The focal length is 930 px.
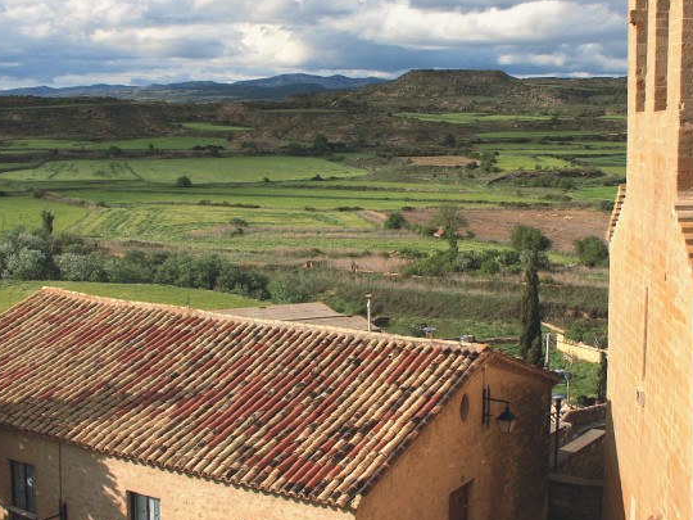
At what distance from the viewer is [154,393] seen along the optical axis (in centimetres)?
1519

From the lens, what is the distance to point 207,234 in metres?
59.9

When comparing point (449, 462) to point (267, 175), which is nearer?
point (449, 462)

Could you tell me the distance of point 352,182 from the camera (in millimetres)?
76727

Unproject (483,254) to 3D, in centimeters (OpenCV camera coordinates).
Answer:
(790, -30, 5350)

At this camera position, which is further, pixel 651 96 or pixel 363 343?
pixel 363 343

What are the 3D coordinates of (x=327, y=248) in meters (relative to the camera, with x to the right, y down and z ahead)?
(-1.07, -0.71, 56.19)

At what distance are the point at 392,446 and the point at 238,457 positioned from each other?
2.17m

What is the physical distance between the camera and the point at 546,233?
58.8m

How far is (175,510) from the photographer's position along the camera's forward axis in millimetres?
13641

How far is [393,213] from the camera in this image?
6324 cm

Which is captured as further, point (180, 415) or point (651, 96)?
point (180, 415)

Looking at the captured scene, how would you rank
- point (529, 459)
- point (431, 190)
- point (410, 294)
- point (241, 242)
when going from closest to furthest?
point (529, 459) → point (410, 294) → point (241, 242) → point (431, 190)

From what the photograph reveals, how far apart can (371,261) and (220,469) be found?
41.2 meters

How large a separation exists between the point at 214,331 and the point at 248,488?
4584 millimetres

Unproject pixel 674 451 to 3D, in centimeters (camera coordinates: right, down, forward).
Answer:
(360, 210, 1012)

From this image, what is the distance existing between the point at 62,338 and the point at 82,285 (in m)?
22.0

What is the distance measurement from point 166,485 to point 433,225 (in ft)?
160

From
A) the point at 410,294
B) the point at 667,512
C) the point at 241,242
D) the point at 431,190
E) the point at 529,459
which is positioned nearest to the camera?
the point at 667,512

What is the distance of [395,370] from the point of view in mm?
14265

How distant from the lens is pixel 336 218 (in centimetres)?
6358

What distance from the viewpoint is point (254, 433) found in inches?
533

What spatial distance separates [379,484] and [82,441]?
481 cm
